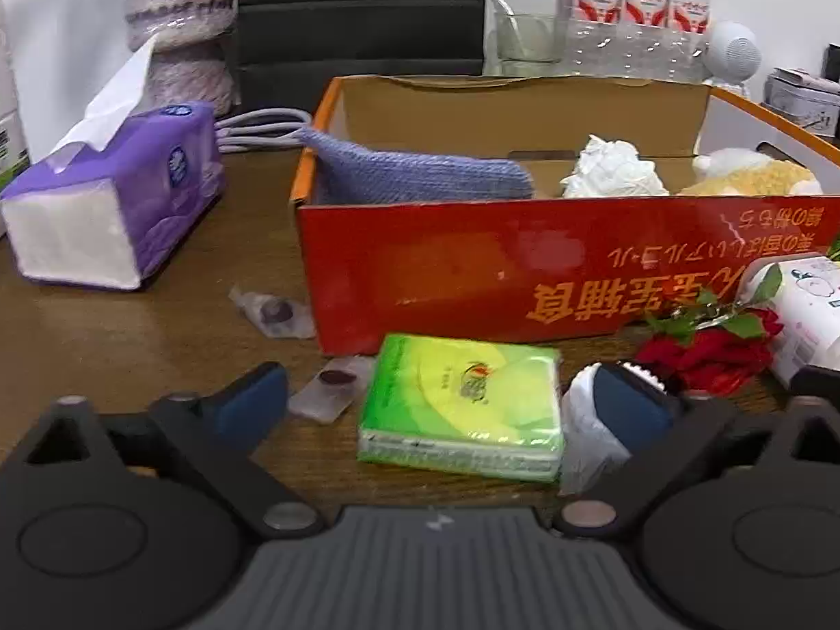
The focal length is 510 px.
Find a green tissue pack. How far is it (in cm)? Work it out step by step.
Location: (463, 407)
Edge pixels: (364, 397), (560, 416)
Apparent size = √((560 - 364)² + (416 - 397)²) = 197 px
Real size ≈ 6.5 cm
Depth = focal length · real size / apparent size = 510 · 6.5 / 197 = 16.8 cm
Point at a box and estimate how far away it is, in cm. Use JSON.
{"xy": [512, 262], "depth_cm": 18.9}
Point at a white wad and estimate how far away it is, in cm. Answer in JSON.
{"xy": [612, 170], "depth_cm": 31.9}
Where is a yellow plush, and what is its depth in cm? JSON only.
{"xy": [759, 180], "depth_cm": 23.2}
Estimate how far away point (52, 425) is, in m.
0.070
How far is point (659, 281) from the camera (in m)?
0.207
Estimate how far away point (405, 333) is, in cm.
20.2
